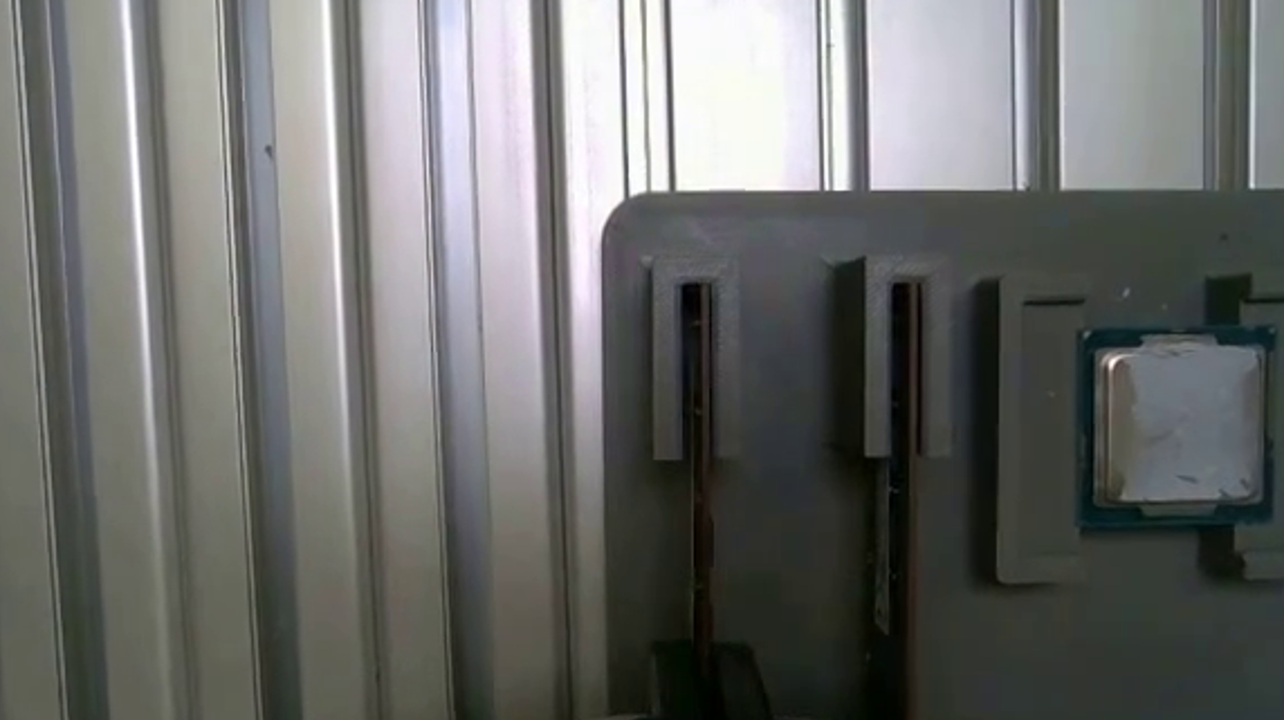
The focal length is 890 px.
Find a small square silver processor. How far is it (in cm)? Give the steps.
Pixel: (1179, 400)
Edge pixels: (1179, 335), (1179, 512)
Span in pixels = 512 - 335 = 177 px
Actual span ~ 3.3 cm
Distance = focal length * actual span / span in pixels = 890 * 3.3 / 177 = 16.6 cm
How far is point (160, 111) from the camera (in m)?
0.175
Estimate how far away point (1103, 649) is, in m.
0.176
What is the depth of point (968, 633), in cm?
17.5
